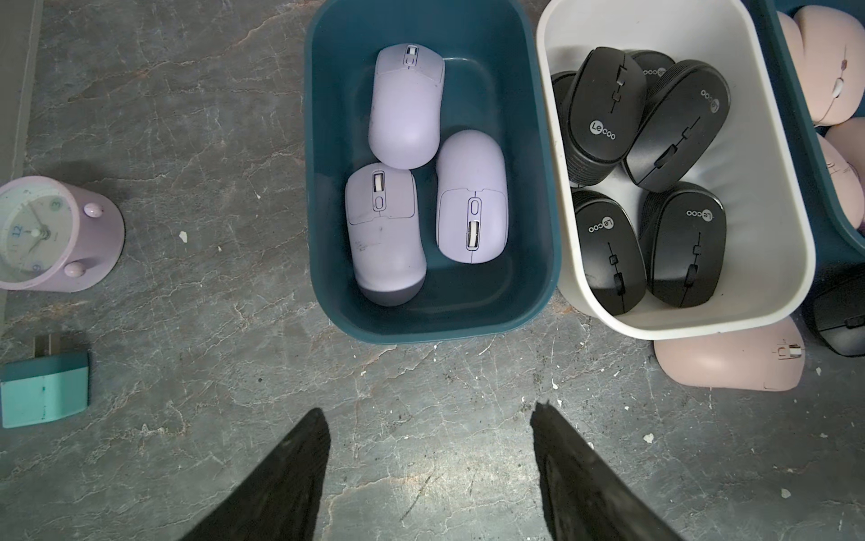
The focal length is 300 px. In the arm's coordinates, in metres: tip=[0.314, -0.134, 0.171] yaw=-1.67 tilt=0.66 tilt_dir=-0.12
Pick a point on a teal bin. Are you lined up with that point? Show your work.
Teal bin: at (473, 299)
Spot straight below the gripper: (428, 361)
Offset right in the image ≈ 0.037 m
Offset up in the image ≈ 0.048 m
Image right, in the arm's axes = (cos(yaw), sin(yaw)) = (cos(-1.67), sin(-1.67)) = (-0.099, -0.995)
Image up, in the arm's axes = (-sin(yaw), cos(yaw)) = (0.995, -0.099)
Move = offset right · image right + offset up · image up = 0.037 · (-0.099, -0.995) + 0.048 · (0.995, -0.099) = (0.044, -0.042) m
Goal = tip + move = (0.314, -0.134) + (0.044, -0.042) = (0.358, -0.176) m
Distance to move = √(0.044² + (-0.042)²) = 0.061 m
Lined up (within 0.02 m)? 0.061 ≥ 0.02, so no
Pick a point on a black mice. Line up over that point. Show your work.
Black mice: at (683, 222)
Spot straight below the gripper: (428, 361)
Offset right in the image ≈ 0.199 m
Offset up in the image ≈ 0.101 m
Image right, in the arm's axes = (cos(yaw), sin(yaw)) = (cos(-1.67), sin(-1.67)) = (-0.099, -0.995)
Image up, in the arm's axes = (-sin(yaw), cos(yaw)) = (0.995, -0.099)
Move = offset right · image right + offset up · image up = 0.199 · (-0.099, -0.995) + 0.101 · (0.995, -0.099) = (0.081, -0.208) m
Goal = tip + move = (0.314, -0.134) + (0.081, -0.208) = (0.395, -0.342) m
Distance to move = √(0.081² + (-0.208)²) = 0.223 m
Already lined up (within 0.02 m)? 0.223 ≥ 0.02, so no
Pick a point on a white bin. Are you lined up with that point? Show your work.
White bin: at (743, 167)
Spot straight below the gripper: (428, 361)
Offset right in the image ≈ 0.243 m
Offset up in the image ≈ 0.138 m
Image right, in the arm's axes = (cos(yaw), sin(yaw)) = (cos(-1.67), sin(-1.67)) = (-0.099, -0.995)
Image up, in the arm's axes = (-sin(yaw), cos(yaw)) = (0.995, -0.099)
Move = offset right · image right + offset up · image up = 0.243 · (-0.099, -0.995) + 0.138 · (0.995, -0.099) = (0.113, -0.255) m
Goal = tip + move = (0.314, -0.134) + (0.113, -0.255) = (0.427, -0.389) m
Distance to move = √(0.113² + (-0.255)²) = 0.279 m
Lined up (within 0.02 m)? 0.279 ≥ 0.02, so no
